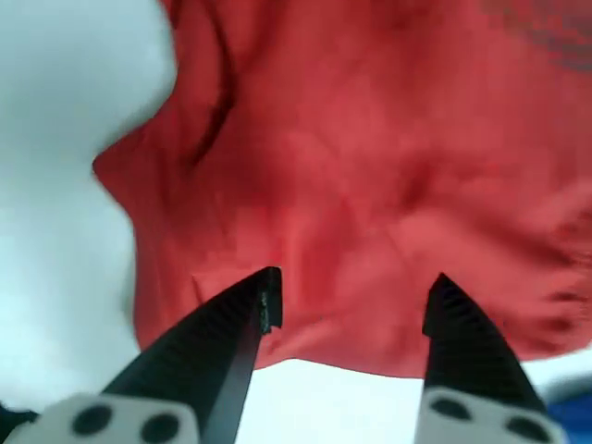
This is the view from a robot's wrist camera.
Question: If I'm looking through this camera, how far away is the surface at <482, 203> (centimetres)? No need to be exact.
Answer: ~17 cm

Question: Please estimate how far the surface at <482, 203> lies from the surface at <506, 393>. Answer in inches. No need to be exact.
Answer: ~4 in

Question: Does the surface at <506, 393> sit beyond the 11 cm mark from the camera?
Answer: Nope

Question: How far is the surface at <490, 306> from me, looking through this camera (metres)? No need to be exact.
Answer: ~0.19 m

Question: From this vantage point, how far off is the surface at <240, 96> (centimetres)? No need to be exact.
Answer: ~15 cm

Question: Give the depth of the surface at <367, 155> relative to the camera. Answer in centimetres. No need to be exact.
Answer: ~16 cm

